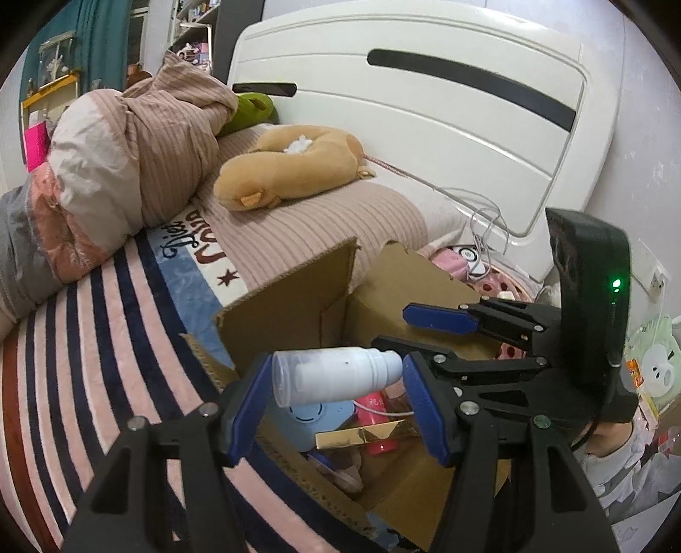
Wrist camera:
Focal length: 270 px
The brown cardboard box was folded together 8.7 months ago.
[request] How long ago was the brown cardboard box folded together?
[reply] 8.7 months ago
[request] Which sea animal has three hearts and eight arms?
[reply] The octopus
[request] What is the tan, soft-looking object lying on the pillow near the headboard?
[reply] It is a plush toy.
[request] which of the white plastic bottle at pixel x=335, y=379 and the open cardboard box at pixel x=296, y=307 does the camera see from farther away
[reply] The open cardboard box
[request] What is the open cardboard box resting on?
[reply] The bed
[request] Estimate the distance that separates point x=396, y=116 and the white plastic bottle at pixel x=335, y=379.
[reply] 25.5 in
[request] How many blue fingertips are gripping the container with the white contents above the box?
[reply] Two
